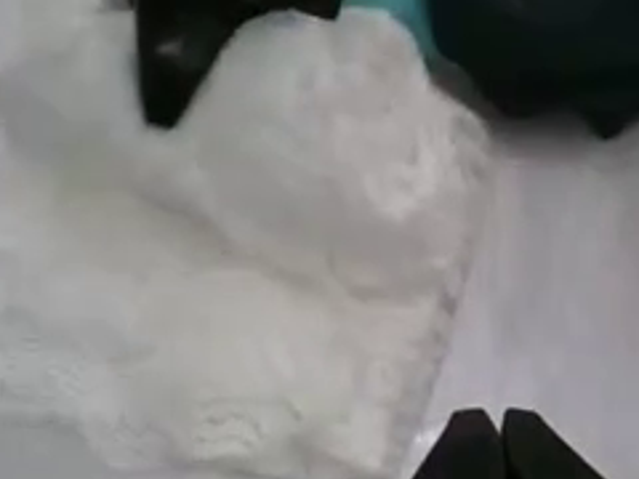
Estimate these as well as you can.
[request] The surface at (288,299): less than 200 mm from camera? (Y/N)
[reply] N
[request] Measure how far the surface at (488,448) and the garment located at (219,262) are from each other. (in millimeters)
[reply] My estimate is 382 mm.
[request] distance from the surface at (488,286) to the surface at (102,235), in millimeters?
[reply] About 210 mm apart.
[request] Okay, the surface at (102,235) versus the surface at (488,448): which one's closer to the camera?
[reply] That's the surface at (488,448).
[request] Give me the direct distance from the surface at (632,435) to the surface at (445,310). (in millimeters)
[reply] Estimated: 123 mm.
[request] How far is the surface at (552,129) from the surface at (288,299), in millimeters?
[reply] Approximately 199 mm.
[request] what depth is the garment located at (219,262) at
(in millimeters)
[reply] Depth: 465 mm.
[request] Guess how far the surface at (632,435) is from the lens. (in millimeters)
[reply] That's 449 mm.
